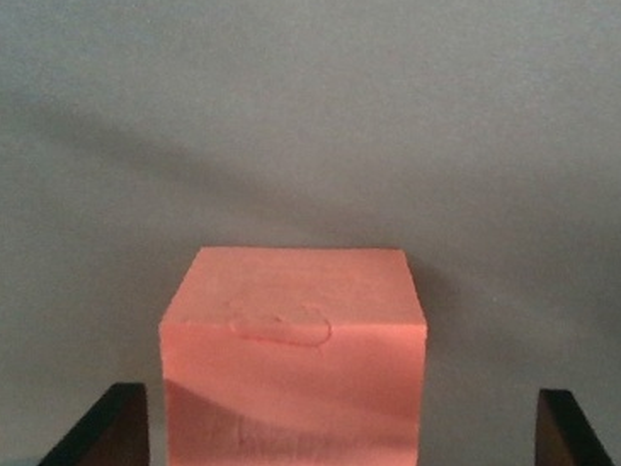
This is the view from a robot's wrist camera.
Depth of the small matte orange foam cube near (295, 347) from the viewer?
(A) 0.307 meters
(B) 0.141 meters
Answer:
B
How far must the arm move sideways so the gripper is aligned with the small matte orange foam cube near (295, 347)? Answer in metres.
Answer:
left 0.009 meters
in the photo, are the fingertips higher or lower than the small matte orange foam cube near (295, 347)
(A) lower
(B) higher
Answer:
A
